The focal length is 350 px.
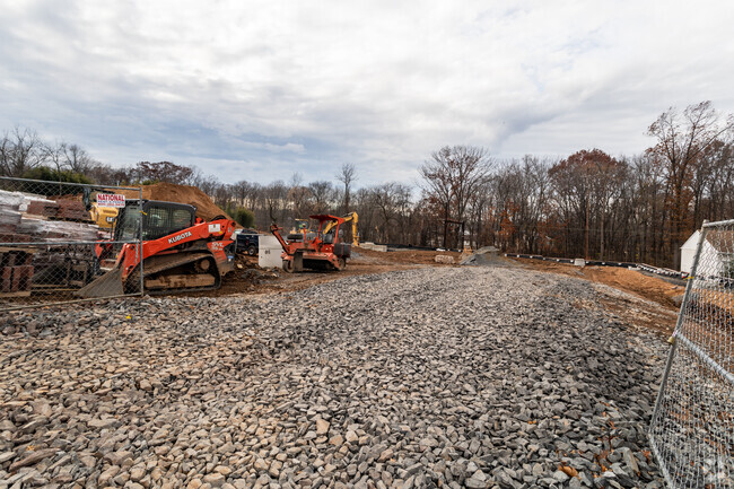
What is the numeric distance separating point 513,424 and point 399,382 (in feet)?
4.44

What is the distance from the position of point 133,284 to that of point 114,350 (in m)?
4.33

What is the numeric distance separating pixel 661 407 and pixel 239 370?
4480 mm

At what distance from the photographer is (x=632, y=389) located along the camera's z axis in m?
3.89

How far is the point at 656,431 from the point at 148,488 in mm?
4169

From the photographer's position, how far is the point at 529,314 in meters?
6.96

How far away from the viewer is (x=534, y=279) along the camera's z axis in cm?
1306

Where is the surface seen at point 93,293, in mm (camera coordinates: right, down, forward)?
(-6069, 1076, 7758)

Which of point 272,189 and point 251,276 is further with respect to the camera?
point 272,189

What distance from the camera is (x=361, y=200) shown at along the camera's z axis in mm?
53406

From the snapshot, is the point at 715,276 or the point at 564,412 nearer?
the point at 715,276

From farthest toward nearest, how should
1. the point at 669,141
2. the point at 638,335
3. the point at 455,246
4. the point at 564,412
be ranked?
the point at 455,246, the point at 669,141, the point at 638,335, the point at 564,412

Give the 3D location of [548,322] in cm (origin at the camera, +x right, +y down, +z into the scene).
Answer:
(332, 143, 642)

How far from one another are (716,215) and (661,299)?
22.6 m

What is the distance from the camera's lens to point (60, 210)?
9.69 meters

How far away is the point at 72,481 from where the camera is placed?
8.34 feet

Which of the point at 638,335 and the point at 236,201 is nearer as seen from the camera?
the point at 638,335

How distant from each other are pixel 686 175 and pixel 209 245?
33.5m

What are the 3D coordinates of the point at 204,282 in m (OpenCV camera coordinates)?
(-4.84, 1.15, 10.45)

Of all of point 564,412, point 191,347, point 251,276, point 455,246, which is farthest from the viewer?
point 455,246

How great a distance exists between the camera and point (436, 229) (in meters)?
37.7

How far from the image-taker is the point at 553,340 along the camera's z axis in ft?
17.6

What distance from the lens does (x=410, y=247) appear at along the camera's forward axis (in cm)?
3247
